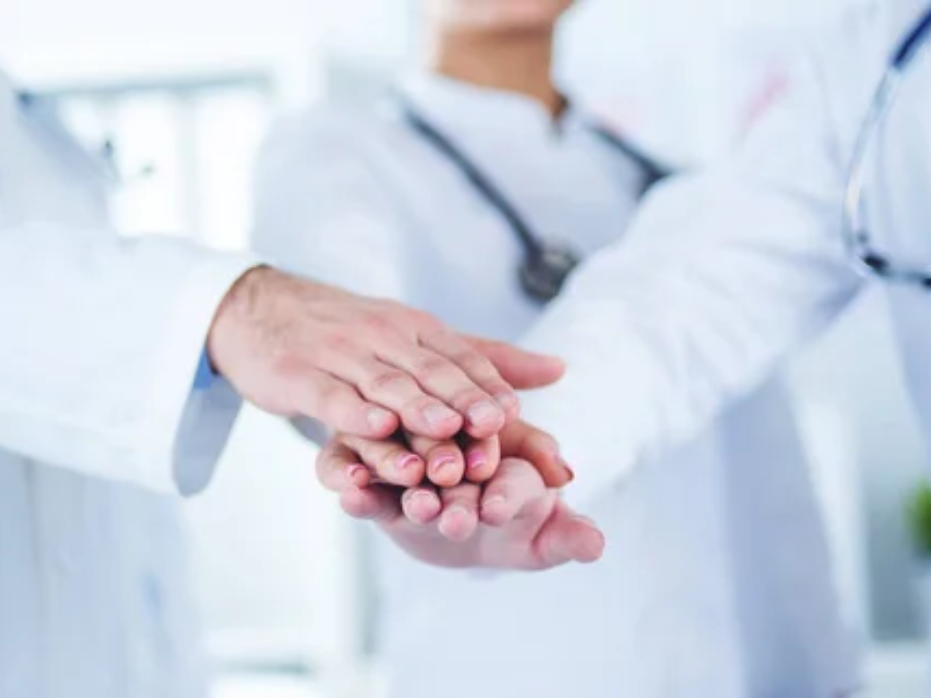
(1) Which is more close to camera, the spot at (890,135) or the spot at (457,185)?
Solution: spot at (890,135)
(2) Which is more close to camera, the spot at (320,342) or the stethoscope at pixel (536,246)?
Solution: spot at (320,342)
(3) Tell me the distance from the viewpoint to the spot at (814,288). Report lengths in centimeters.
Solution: 114.2
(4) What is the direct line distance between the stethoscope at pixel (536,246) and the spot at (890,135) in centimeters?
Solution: 28.1
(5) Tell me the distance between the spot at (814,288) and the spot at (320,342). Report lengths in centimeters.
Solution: 39.3
